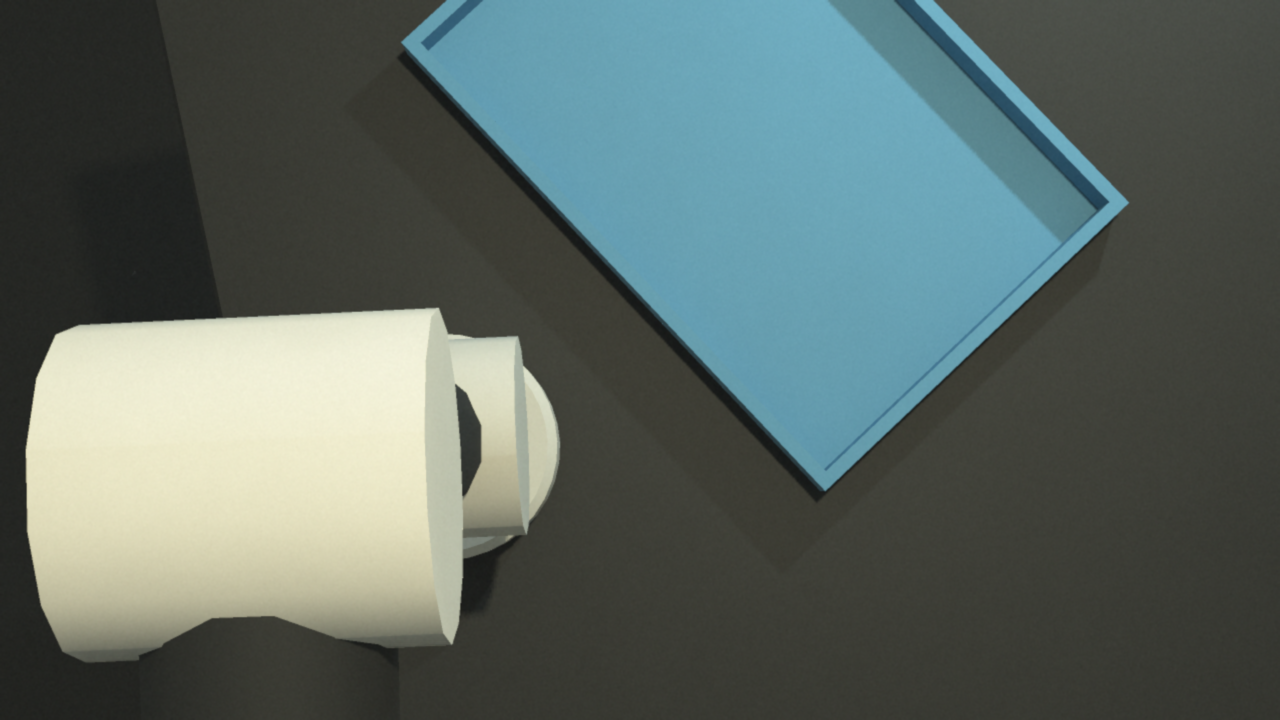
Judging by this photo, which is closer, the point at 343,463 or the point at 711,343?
the point at 343,463

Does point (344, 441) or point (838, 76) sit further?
point (838, 76)

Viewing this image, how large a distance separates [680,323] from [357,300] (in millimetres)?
150

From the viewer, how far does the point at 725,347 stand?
82.0 centimetres

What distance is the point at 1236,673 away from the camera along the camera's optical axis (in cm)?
81.3

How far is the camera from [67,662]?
1704mm

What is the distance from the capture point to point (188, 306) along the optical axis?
172.8cm

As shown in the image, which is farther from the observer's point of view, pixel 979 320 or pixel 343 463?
pixel 979 320

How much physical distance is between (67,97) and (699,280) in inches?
43.76

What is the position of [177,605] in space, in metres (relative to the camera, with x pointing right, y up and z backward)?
(-0.097, -0.051, -0.375)

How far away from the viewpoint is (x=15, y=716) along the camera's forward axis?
5.578ft

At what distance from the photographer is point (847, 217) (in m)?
0.825

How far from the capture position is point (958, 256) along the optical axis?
2.701 ft

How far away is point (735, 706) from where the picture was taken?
812mm

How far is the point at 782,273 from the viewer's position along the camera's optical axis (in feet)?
2.699

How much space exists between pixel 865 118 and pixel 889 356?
0.111 metres

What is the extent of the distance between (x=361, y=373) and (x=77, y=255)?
144.3 centimetres

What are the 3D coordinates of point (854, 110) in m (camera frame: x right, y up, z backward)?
(0.099, 0.115, -0.828)

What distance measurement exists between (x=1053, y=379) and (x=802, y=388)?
11.5 centimetres

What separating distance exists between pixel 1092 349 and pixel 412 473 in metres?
0.522

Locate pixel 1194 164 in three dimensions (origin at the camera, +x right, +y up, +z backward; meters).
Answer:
(0.256, 0.090, -0.830)
